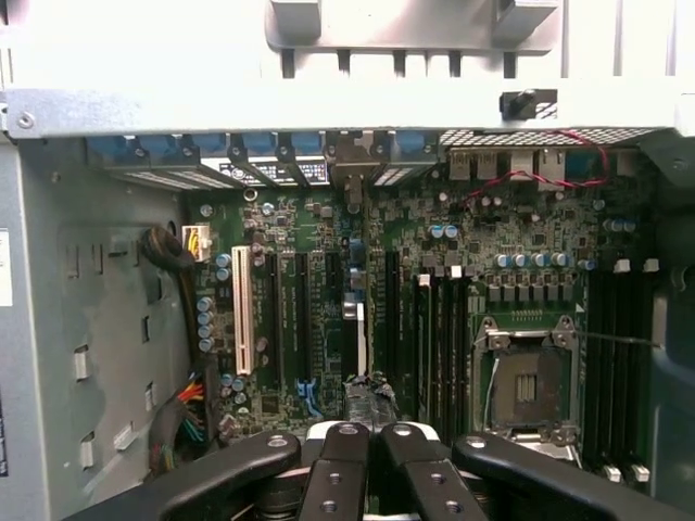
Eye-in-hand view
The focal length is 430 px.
Question: How long would a straight line from the board at <521, 233> to the gpu at <356, 326> be?
Answer: Approx. 14.5 centimeters.

Question: Find which of the gpu at <356, 326> and the board at <521, 233> lies farther from the camera.
Answer: The board.

Question: How far does the spot at <50, 176> lie from the point of view of this shot?
Answer: Approx. 16.0 centimeters.

Question: Less than 20 centimeters from the camera: is that where the spot at <277, 459> is?
Answer: Yep.

Question: I want to know how far the spot at <52, 503> is from the camera.
Answer: Approx. 15.8 centimeters.

Question: What is the depth value of the spot at <631, 402>?
Answer: Approx. 30.5 centimeters.

Question: how far away is the spot at <258, 498> from the camera in this shot
Answer: Approx. 9.3 centimeters.

Question: Compute the depth of the spot at <666, 388> in camera coordinates.
Answer: Approx. 29.3 centimeters.

